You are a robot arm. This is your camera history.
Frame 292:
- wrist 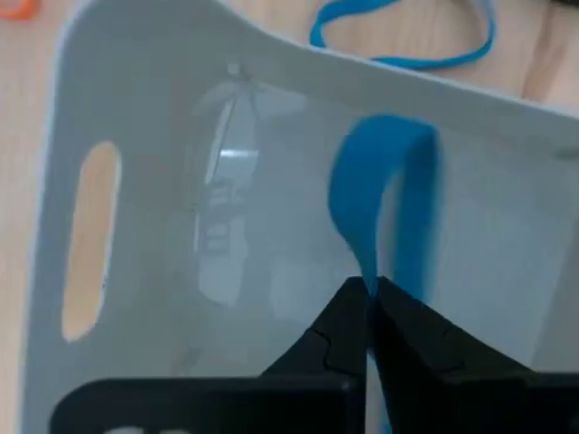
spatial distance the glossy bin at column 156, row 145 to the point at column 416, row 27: 5 in.
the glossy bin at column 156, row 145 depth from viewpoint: 7 in.
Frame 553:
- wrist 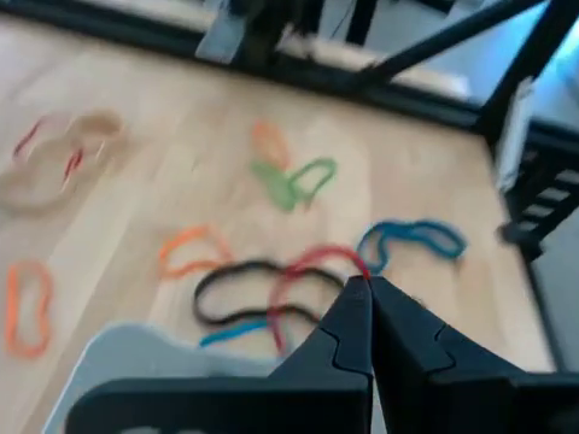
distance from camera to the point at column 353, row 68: 24 in.
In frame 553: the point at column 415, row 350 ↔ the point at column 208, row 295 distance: 12 in.
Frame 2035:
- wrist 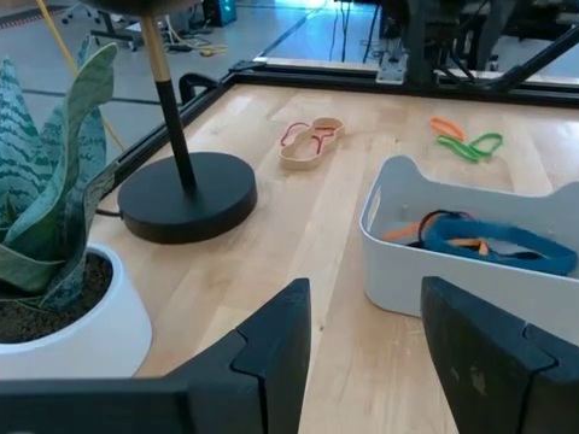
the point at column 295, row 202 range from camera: 18 in.
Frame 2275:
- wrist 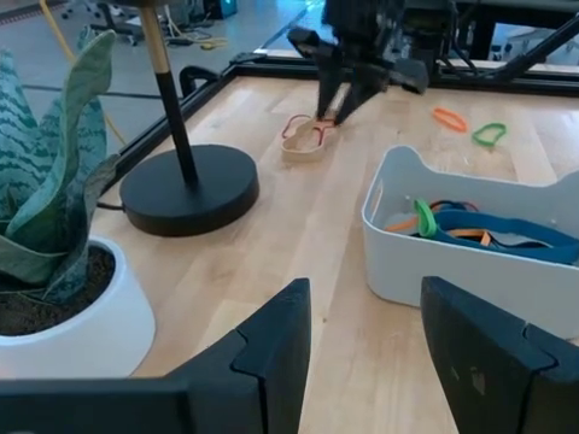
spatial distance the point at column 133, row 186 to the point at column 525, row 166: 19 in.
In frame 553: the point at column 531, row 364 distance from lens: 14 in.
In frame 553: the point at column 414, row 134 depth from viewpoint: 22 in.
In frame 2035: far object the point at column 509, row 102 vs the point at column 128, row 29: The point at column 128, row 29.
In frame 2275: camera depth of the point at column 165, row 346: 12 in.
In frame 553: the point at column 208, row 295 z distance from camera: 14 in.
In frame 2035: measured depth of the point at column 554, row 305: 10 in.
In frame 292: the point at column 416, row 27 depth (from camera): 6 in.
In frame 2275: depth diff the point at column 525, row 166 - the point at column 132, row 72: -114 in.
